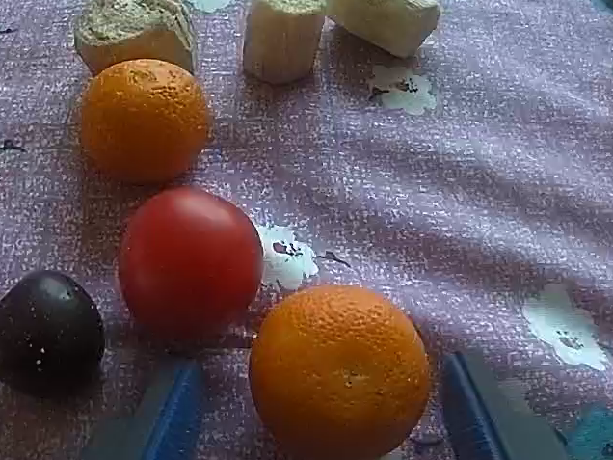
Operator: If the image is given a quarter turn counterclockwise, would the orange located at (337, 360) end up below or above the red tomato located at (193, 259)?
Robot: above
Operator: Is a rightward move in the image the correct choice for getting from the orange located at (337, 360) to the red tomato located at (193, 259)?
Robot: no
